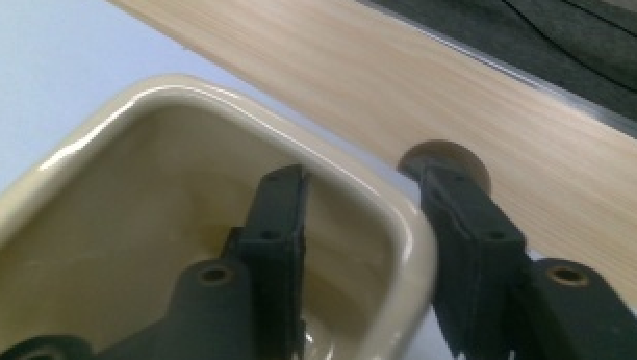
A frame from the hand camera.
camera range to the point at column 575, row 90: 42.6 inches
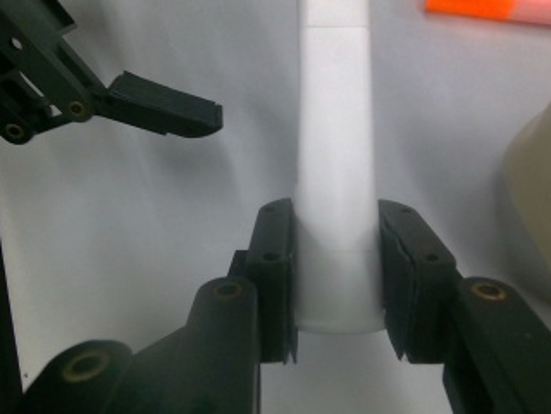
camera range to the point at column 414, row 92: 6.8 inches
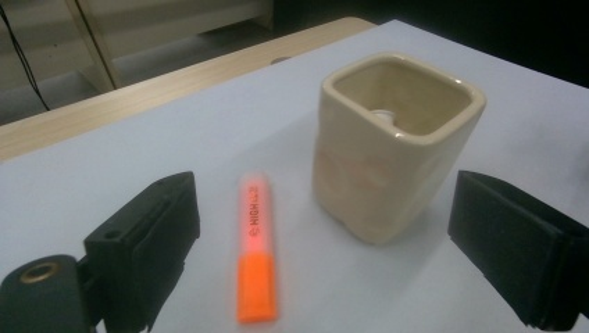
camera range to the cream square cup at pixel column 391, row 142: 6.1 inches
